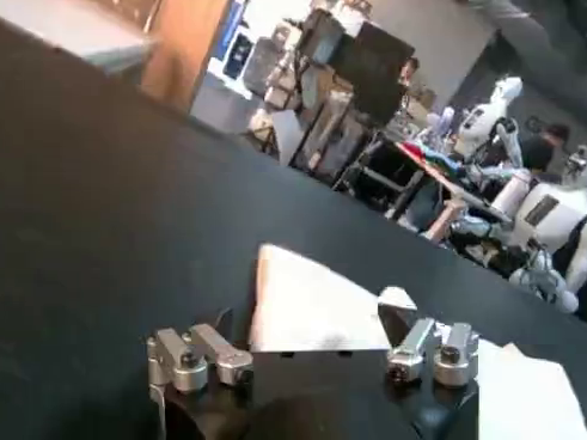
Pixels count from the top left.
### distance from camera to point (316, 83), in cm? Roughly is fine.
387 centimetres.

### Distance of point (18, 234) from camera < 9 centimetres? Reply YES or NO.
NO.

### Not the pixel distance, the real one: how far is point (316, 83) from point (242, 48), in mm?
3601 millimetres.

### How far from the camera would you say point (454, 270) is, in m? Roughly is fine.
0.63 metres.

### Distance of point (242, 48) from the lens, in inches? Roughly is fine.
271 inches.

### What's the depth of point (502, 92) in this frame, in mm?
2876 millimetres.

